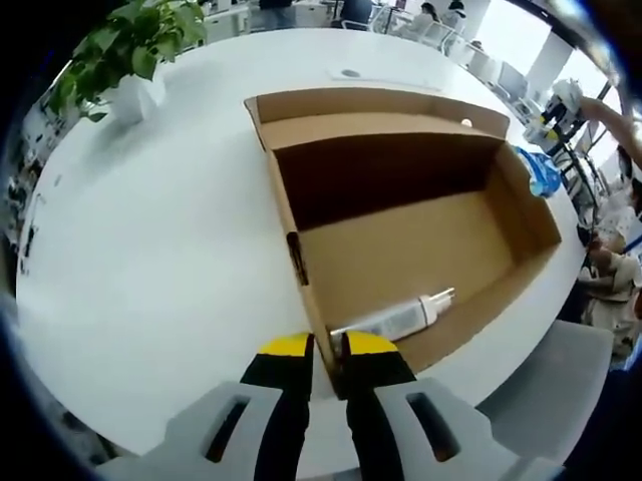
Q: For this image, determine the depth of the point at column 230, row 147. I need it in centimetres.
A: 23.9 cm
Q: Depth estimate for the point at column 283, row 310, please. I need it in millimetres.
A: 175 mm
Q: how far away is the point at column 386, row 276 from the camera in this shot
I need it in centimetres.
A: 19.0 cm
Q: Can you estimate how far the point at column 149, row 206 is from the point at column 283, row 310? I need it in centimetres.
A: 21.7 cm
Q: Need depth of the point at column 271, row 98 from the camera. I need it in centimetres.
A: 21.9 cm
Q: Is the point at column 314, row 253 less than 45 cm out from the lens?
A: Yes
